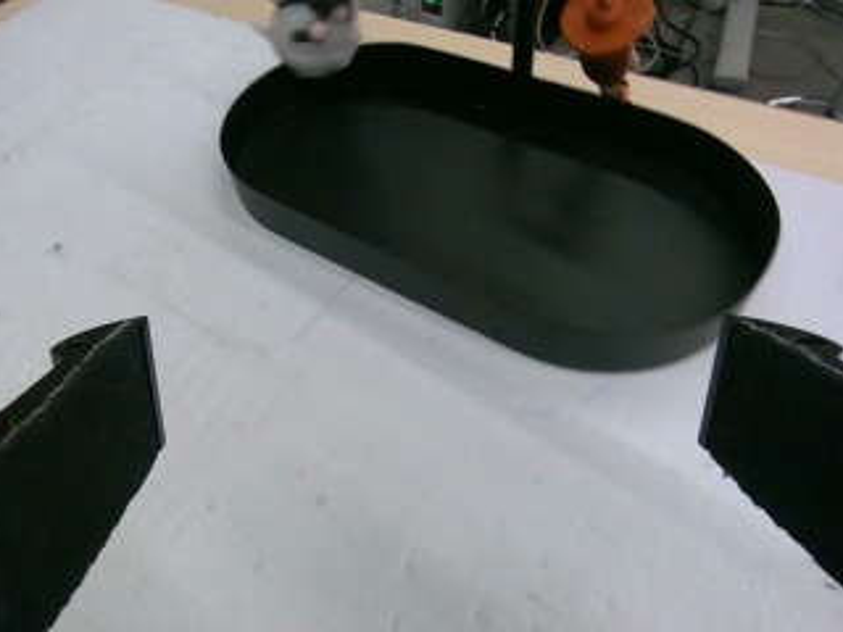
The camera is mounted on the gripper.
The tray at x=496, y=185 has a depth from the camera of 12.6 inches.
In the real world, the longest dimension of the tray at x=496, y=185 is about 11.6 inches.
